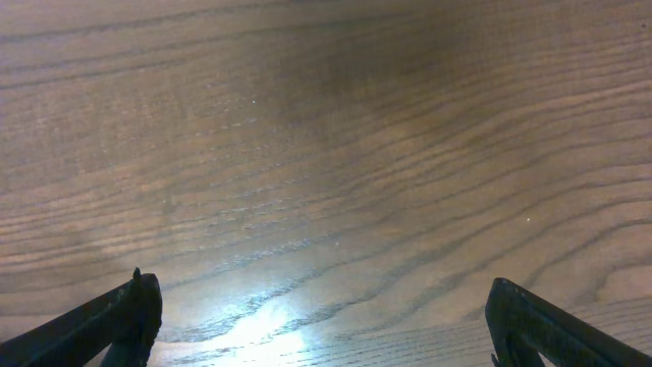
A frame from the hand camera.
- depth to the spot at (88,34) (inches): 8
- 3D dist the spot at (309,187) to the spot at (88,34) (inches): 7
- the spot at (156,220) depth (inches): 8
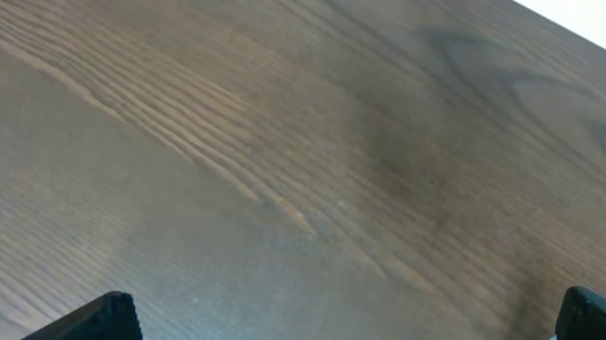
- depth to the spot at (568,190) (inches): 17
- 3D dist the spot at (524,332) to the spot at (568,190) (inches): 6
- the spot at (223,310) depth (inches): 16
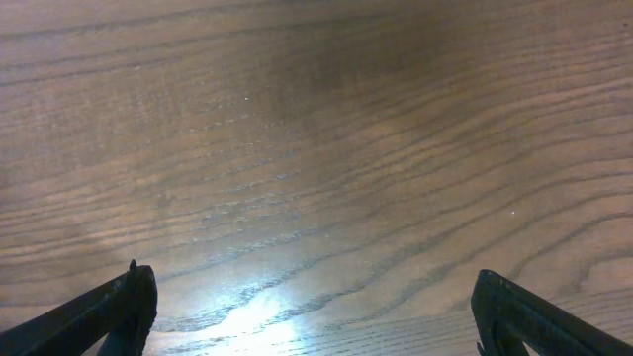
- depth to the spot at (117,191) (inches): 8
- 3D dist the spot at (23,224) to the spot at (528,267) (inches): 13
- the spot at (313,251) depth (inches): 8
